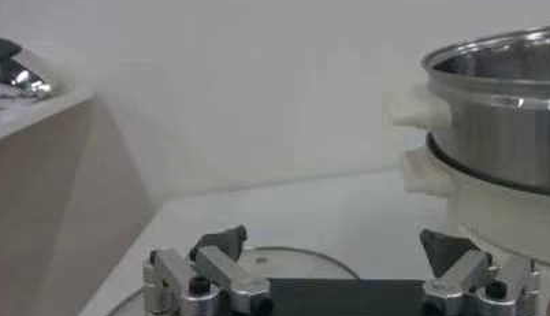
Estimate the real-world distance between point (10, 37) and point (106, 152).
Approximately 217 mm
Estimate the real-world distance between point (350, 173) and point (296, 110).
Approximately 133 mm
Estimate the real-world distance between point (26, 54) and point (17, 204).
Approximately 254 mm
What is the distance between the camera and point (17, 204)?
Approximately 774 mm
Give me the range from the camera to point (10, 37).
Approximately 696 mm
